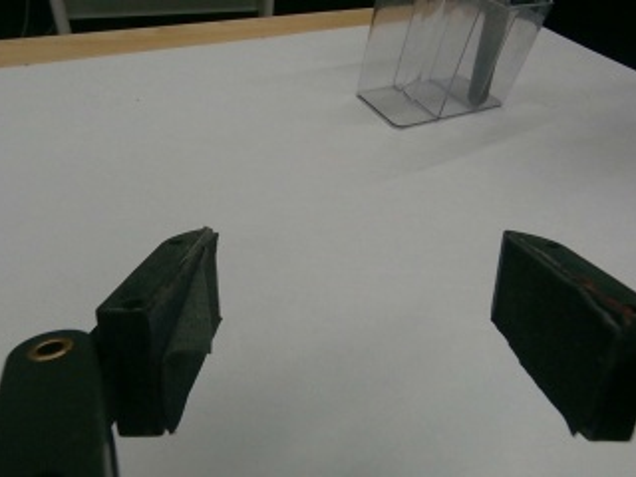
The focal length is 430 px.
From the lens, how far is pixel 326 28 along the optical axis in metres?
0.51

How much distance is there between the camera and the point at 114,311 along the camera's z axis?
69 mm

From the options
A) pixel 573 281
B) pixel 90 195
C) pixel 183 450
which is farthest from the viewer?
pixel 90 195

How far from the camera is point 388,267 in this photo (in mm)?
230

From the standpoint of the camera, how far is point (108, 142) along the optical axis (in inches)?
10.54

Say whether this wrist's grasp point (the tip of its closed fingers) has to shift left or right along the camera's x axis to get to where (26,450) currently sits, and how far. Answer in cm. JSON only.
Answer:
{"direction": "left", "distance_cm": 4.3}

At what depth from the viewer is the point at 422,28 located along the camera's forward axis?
281 millimetres

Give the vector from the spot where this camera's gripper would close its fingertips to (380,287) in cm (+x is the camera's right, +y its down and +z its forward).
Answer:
(2.3, 1.7, 10.6)

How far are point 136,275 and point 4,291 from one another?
14.7 centimetres

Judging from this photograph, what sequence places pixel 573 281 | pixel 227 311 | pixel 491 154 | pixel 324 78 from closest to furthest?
pixel 573 281, pixel 227 311, pixel 491 154, pixel 324 78

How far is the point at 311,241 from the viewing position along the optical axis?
0.23m

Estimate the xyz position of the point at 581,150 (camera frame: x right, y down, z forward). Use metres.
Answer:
(0.215, -0.072, 0.353)

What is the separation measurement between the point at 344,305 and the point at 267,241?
54 millimetres

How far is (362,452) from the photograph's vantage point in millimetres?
161

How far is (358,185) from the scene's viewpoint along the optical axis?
27.5cm

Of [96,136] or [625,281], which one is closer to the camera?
[625,281]

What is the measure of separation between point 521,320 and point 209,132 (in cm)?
24.9

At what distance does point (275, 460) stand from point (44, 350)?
110 millimetres

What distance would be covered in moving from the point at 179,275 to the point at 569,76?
51.6cm

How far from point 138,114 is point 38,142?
0.06 metres

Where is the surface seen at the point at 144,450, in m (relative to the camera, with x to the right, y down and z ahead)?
(-0.061, 0.074, 0.150)

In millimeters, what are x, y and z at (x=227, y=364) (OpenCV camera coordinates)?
(-37, 52, 177)

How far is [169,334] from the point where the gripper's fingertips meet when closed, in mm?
52

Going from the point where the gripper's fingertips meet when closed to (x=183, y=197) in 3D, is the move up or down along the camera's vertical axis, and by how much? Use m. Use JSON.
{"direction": "up", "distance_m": 0.031}

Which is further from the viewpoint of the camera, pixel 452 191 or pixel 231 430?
pixel 452 191

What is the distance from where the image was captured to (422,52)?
289mm

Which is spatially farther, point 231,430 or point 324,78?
point 324,78
